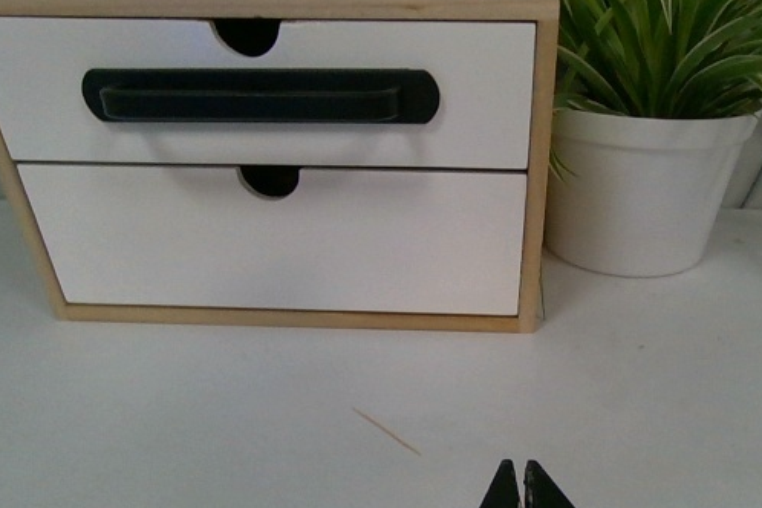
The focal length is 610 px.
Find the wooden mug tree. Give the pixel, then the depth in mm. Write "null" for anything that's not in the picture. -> null
Point to the white glossy black-handled drawer, then give the depth in mm. Write "null" for anything that's not in the picture. -> 484,92, 339 mm
